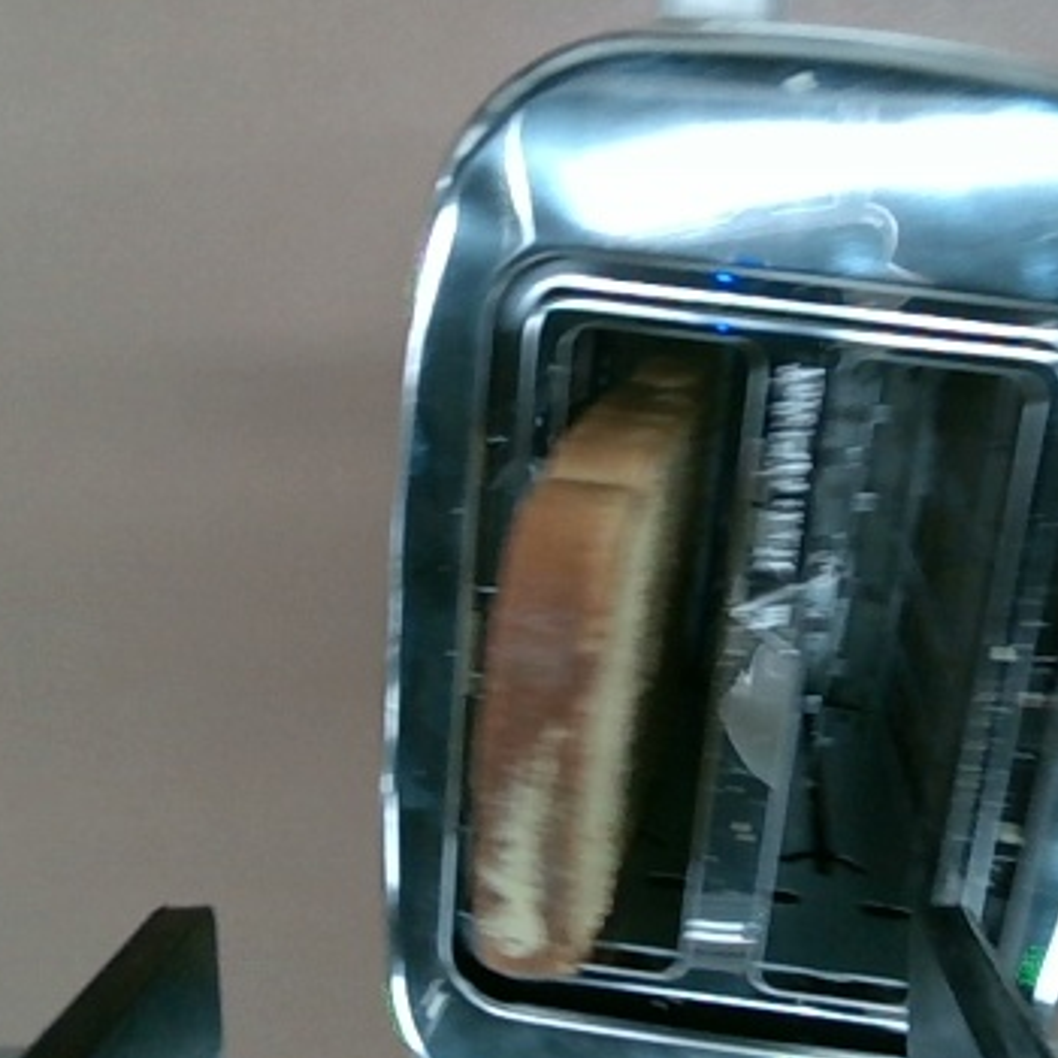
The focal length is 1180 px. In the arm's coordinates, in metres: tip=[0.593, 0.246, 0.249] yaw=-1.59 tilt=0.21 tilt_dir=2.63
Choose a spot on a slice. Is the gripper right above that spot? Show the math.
Slice: at (575, 648)
Where the gripper would land: (603, 792)
Offset right in the image ≈ -0.003 m
Offset up in the image ≈ 0.029 m
Image right, in the arm's axes = (cos(yaw), sin(yaw)) = (cos(-1.59), sin(-1.59)) = (-0.019, -1.000)
Image up, in the arm's axes = (-sin(yaw), cos(yaw)) = (1.000, -0.019)
Move = offset right × image right + offset up × image up = -0.003 × (-0.019, -1.000) + 0.029 × (1.000, -0.019) = (0.029, 0.002) m
New position = tip + move = (0.593, 0.246) + (0.029, 0.002) = (0.622, 0.248) m
Length of the move = √(0.029² + 0.002²) = 0.029 m
Lined up (within 0.02 m)? 0.029 ≥ 0.02, so no
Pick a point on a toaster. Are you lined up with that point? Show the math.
Toaster: at (929, 270)
Where the gripper would land: (603, 792)
Offset right in the image ≈ 0.056 m
Offset up in the image ≈ 0.083 m
Image right, in the arm's axes = (cos(yaw), sin(yaw)) = (cos(-1.59), sin(-1.59)) = (-0.019, -1.000)
Image up, in the arm's axes = (-sin(yaw), cos(yaw)) = (1.000, -0.019)
Move = offset right × image right + offset up × image up = 0.056 × (-0.019, -1.000) + 0.083 × (1.000, -0.019) = (0.082, -0.058) m
New position = tip + move = (0.593, 0.246) + (0.082, -0.058) = (0.675, 0.188) m
Length of the move = √(0.082² + (-0.058)²) = 0.100 m
Lined up (within 0.02 m)? 0.100 ≥ 0.02, so no
